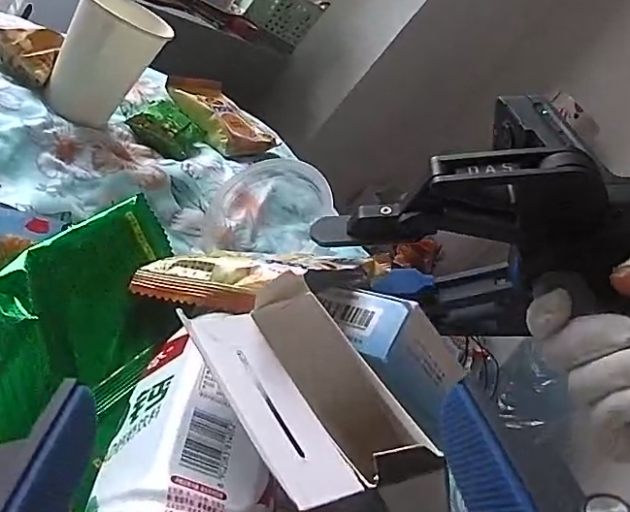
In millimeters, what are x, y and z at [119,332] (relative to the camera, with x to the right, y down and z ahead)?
(-86, 34, 253)

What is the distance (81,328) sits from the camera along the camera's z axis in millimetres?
235

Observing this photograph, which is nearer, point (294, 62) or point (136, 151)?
point (136, 151)

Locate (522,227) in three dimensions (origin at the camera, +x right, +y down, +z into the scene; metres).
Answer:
(0.097, -0.013, 0.266)

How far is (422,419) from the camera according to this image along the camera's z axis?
28.1cm

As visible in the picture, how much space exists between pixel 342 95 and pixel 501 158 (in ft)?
4.099

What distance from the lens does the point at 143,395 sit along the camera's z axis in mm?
212

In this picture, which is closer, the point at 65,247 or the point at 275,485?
the point at 275,485

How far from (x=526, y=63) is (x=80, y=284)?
1.818 m

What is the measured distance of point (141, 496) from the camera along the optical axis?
162 mm

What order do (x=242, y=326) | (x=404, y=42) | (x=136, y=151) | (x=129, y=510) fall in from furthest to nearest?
1. (x=404, y=42)
2. (x=136, y=151)
3. (x=242, y=326)
4. (x=129, y=510)

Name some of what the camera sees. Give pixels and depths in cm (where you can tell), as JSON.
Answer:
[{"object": "opened white-and-blue cardboard box", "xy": [318, 405], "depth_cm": 19.0}, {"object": "clear cup", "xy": [271, 193]}]

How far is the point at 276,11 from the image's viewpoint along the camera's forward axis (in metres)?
1.309

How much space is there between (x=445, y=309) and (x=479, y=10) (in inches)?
54.09

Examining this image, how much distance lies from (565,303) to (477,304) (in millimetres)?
81

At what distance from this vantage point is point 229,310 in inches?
9.92

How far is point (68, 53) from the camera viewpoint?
1.178 feet

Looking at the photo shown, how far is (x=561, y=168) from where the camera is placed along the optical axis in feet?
0.802
